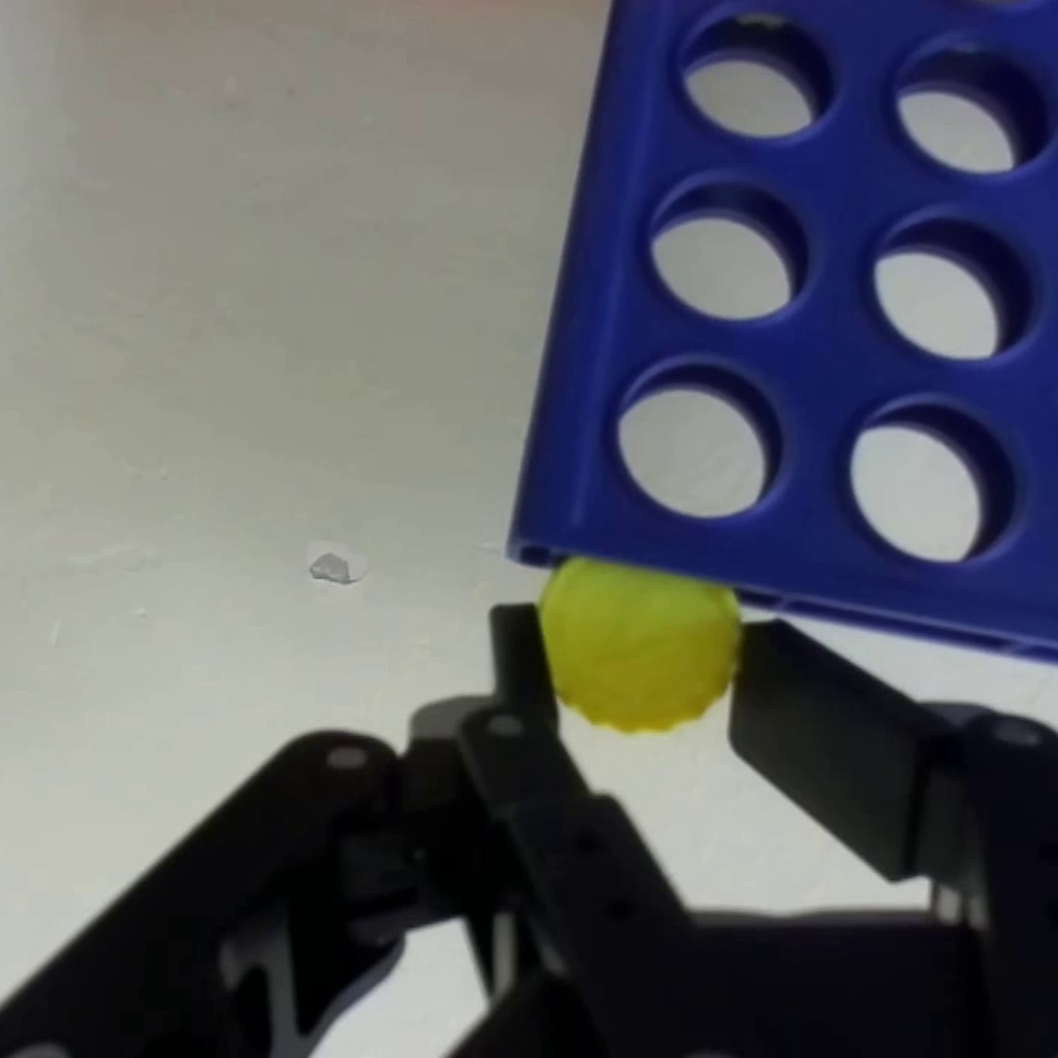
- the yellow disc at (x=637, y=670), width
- ~1.2 in
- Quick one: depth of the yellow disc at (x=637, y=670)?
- ~6.3 in
